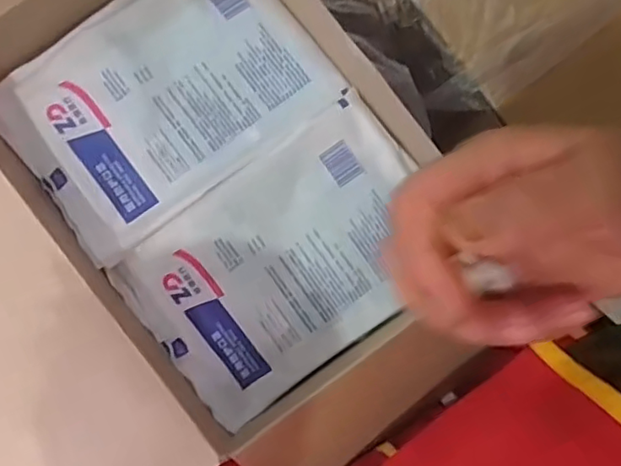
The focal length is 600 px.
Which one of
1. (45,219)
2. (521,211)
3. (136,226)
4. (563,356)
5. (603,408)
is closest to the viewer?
(521,211)

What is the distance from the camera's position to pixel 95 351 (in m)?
0.317

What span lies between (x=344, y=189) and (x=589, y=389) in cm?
18.1

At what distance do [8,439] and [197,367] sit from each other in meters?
0.121

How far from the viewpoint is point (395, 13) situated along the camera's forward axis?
0.544m

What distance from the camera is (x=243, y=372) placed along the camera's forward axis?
0.375m

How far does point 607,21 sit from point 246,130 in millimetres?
333

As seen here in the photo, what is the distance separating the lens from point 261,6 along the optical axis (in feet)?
1.253

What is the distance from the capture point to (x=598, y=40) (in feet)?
1.628

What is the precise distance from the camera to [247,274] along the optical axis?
36.8 cm

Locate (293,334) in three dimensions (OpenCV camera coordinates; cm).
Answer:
(-1.1, 6.3, 37.1)

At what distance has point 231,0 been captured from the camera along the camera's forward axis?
0.380 m

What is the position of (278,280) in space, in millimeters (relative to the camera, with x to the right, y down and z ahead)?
(-20, 29, 370)

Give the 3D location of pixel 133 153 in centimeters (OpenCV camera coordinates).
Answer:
(-10.8, -4.9, 36.6)

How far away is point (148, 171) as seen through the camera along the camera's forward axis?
0.365 m

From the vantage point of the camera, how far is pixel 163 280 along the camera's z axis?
1.196ft

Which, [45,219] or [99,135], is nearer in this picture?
[45,219]

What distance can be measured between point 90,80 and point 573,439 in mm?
323

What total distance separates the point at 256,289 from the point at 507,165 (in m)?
0.201

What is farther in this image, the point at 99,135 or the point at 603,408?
the point at 99,135

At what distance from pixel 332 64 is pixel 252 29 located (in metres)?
0.055

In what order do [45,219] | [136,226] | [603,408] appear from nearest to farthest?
[603,408]
[45,219]
[136,226]

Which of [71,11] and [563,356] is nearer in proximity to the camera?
[563,356]
